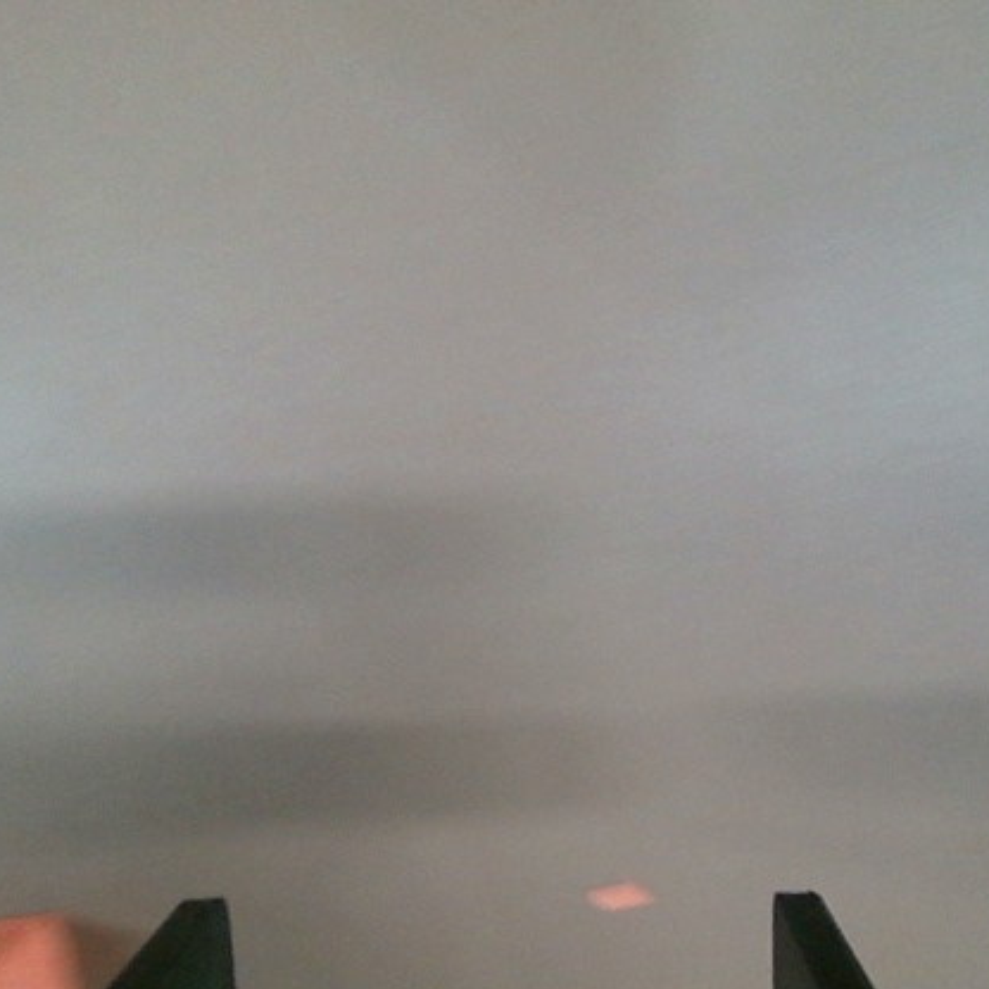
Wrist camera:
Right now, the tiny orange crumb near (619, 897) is seventeen centimetres from the gripper tips.
